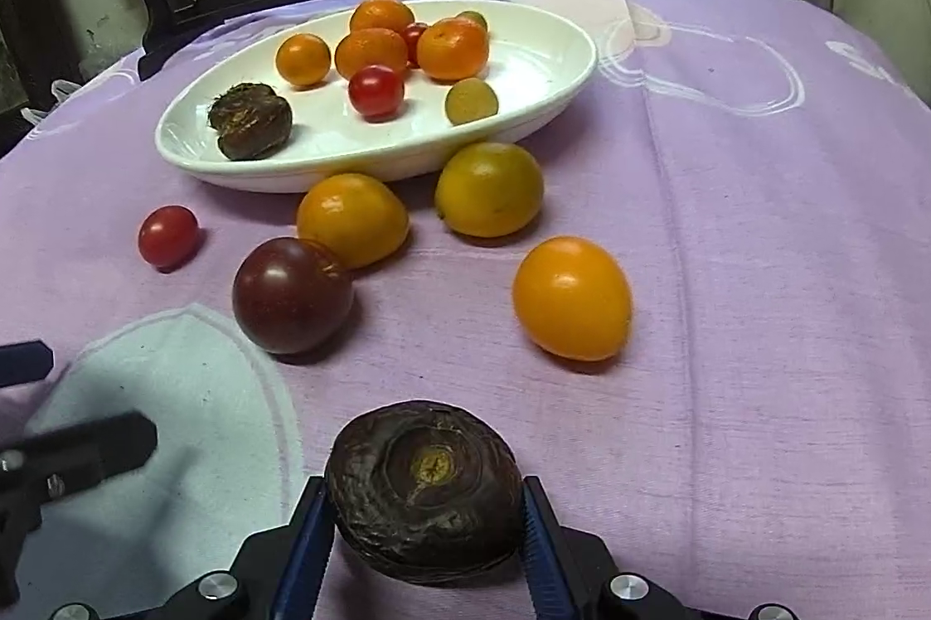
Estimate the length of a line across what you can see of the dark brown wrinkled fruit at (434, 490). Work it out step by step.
Physical size ≈ 4.2 cm
Edges: (336, 517), (517, 469)
Size in the image = sqrt((517 - 336)^2 + (517 - 469)^2) = 187 px
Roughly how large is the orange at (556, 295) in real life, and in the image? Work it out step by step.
Physical size ≈ 3.5 cm
Edges: (512, 289), (631, 306)
Size in the image = sqrt((631 - 512)^2 + (306 - 289)^2) = 120 px
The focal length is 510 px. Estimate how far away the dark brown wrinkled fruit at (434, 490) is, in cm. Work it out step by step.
Depth = focal length * physical size / size in the image = 510 * 4.2 / 187 = 11.5 cm
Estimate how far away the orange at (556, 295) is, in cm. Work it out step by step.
Depth = focal length * physical size / size in the image = 510 * 3.5 / 120 = 14.9 cm
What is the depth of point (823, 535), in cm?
10.3
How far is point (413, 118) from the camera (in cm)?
24.9
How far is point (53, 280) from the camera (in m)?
0.235
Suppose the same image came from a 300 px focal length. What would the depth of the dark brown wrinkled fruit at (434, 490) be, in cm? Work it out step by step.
Depth = focal length * physical size / size in the image = 300 * 4.2 / 187 = 6.7 cm
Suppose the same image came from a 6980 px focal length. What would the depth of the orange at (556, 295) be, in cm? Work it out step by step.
Depth = focal length * physical size / size in the image = 6980 * 3.5 / 120 = 203.6 cm
